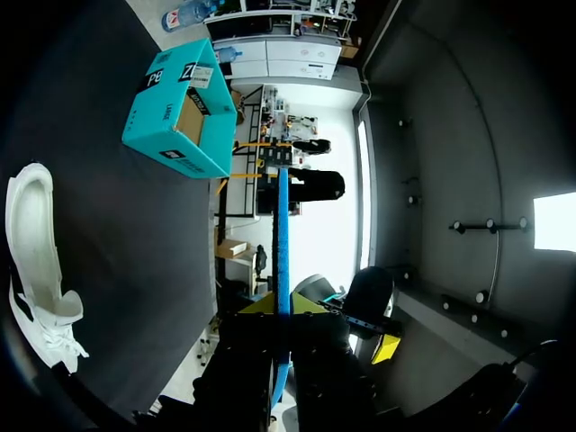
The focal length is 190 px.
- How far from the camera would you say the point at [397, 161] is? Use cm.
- 293 centimetres
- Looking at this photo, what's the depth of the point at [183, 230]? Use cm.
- 61 centimetres
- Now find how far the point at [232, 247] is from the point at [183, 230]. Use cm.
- 205 centimetres
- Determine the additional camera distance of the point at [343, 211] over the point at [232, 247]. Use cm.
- 68 centimetres
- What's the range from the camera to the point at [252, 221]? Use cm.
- 325 centimetres
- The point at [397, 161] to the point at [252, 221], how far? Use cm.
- 285 centimetres
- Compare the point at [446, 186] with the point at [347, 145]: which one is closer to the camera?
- The point at [446, 186]
